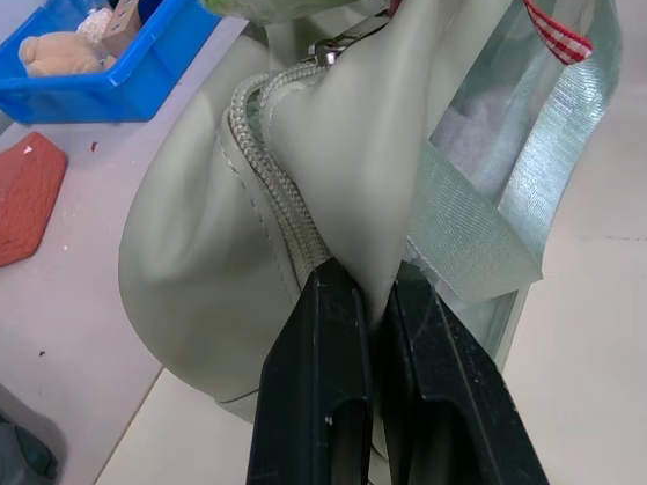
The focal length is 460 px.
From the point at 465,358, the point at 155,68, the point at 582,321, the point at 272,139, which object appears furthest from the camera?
the point at 155,68

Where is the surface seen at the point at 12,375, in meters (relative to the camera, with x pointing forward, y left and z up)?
(0.311, 0.215, -0.092)

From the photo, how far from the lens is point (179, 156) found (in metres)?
0.103

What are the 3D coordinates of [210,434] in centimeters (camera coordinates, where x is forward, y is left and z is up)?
(23.3, 5.8, -9.9)

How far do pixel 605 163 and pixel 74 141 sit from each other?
0.468 m

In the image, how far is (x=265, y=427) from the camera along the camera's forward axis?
0.060 m

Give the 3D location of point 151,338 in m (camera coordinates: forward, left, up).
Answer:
(0.111, 0.042, -0.024)

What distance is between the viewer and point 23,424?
0.283m

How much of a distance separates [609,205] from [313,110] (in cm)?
20.1

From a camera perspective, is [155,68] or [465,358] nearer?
[465,358]

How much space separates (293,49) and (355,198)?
59mm

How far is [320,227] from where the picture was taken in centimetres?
8.3

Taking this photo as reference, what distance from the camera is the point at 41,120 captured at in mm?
497

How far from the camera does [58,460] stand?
25.8 centimetres

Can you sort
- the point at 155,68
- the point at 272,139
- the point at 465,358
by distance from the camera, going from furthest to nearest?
the point at 155,68 > the point at 272,139 > the point at 465,358

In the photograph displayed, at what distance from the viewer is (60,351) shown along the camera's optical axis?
308mm

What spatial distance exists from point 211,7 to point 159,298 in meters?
0.066

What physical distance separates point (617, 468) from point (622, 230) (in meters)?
0.108

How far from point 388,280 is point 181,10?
0.457 metres

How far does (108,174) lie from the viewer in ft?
1.350

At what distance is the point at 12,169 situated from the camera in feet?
1.295

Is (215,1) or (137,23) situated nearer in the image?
(215,1)
